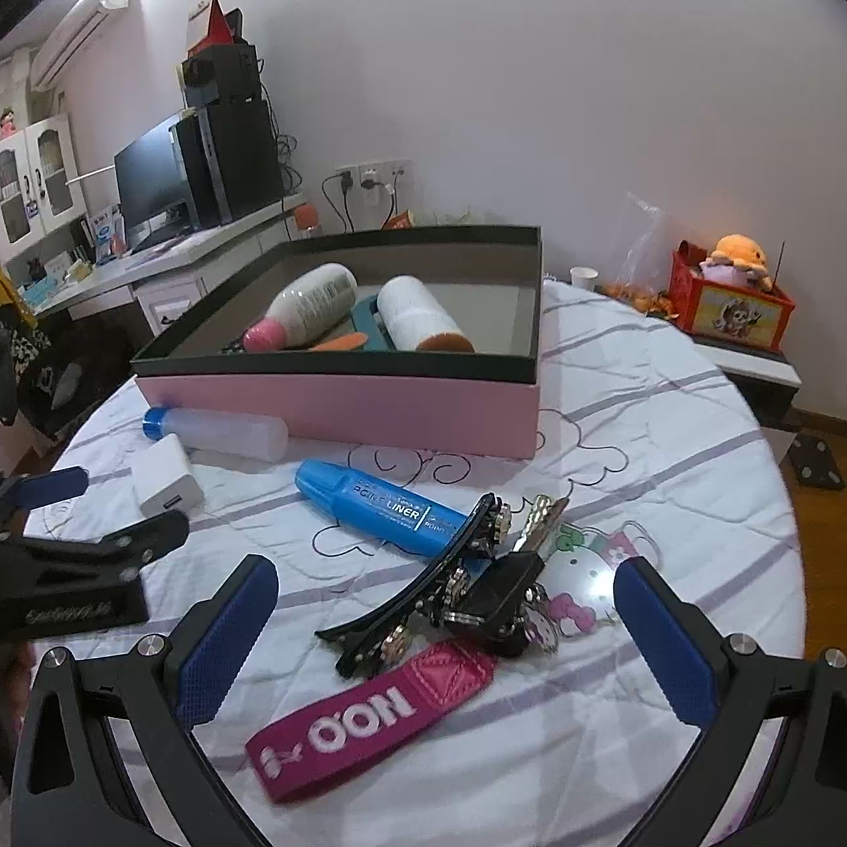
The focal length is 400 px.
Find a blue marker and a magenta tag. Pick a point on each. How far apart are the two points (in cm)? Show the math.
Blue marker: pixel (383, 510), depth ≈ 17.3 cm
Magenta tag: pixel (332, 739), depth ≈ 9.7 cm
Gap in the image plane ≈ 6.4 cm
Depth gap = 17.3 - 9.7 = 7.6 cm
Total distance = sqrt(gap in the image plane^2 + depth gap^2) = sqrt(6.4^2 + 7.6^2) = 9.9 cm
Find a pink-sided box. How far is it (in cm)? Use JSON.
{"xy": [386, 398], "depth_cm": 19.5}
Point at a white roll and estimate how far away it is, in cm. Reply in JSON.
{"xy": [416, 318], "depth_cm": 23.2}
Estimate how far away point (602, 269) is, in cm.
100.7
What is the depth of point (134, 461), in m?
0.200
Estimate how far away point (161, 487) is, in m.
0.183
